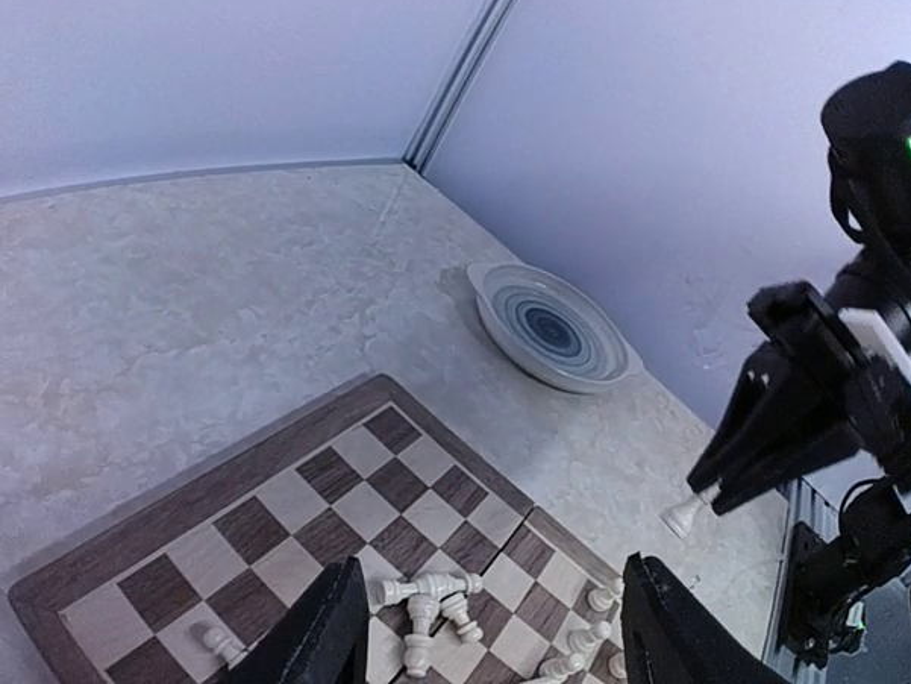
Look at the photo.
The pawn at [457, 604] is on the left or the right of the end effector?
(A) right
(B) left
B
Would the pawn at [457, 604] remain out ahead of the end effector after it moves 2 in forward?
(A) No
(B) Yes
B
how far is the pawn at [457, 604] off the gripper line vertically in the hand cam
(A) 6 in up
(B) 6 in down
B
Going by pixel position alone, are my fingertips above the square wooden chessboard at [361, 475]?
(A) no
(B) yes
A
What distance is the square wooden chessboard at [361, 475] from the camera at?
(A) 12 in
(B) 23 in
A
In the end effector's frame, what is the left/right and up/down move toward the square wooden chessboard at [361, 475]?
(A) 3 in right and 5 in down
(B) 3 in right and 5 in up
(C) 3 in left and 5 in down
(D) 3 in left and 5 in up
C
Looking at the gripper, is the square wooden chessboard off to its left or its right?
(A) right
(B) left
B
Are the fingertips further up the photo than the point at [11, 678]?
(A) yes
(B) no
A
